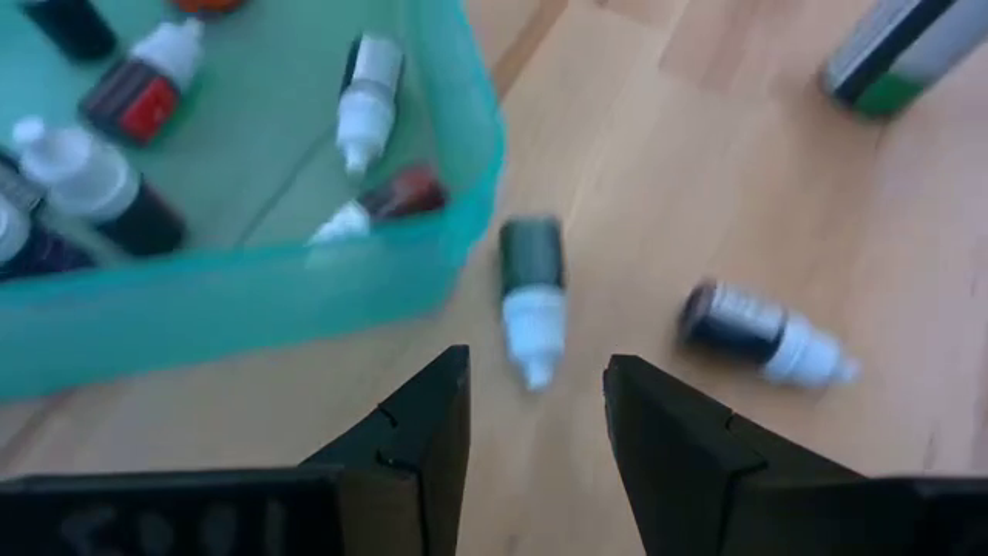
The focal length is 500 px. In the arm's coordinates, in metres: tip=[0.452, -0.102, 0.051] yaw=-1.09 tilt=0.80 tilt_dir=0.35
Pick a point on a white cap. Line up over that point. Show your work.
White cap: pixel (170, 48)
Going straight down, the gripper lands at: (517, 404)
Error right in the picture ≈ -0.115 m
Error up in the picture ≈ 0.110 m
Picture right, in the arm's axes = (cos(yaw), sin(yaw)) = (cos(-1.09), sin(-1.09)) = (0.462, -0.887)
Picture up, in the arm's axes = (-sin(yaw), cos(yaw)) = (0.887, 0.462)
Move = error right × picture right + error up × picture up = -0.115 × (0.462, -0.887) + 0.110 × (0.887, 0.462) = (0.044, 0.153) m
New position = tip + move = (0.452, -0.102) + (0.044, 0.153) = (0.496, 0.051) m
Distance to move = √(0.044² + 0.153²) = 0.159 m
Lined up to begin with (within 0.02 m)? 0.159 ≥ 0.02, so no
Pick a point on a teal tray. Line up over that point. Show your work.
Teal tray: pixel (280, 71)
Going straight down, the gripper lands at: (517, 404)
Error right in the picture ≈ -0.085 m
Error up in the picture ≈ 0.116 m
Picture right, in the arm's axes = (cos(yaw), sin(yaw)) = (cos(-1.09), sin(-1.09)) = (0.462, -0.887)
Picture up, in the arm's axes = (-sin(yaw), cos(yaw)) = (0.887, 0.462)
Move = error right × picture right + error up × picture up = -0.085 × (0.462, -0.887) + 0.116 × (0.887, 0.462) = (0.064, 0.129) m
New position = tip + move = (0.452, -0.102) + (0.064, 0.129) = (0.516, 0.027) m
Distance to move = √(0.064² + 0.129²) = 0.144 m
Lined up to begin with (within 0.02 m)? 0.144 ≥ 0.02, so no
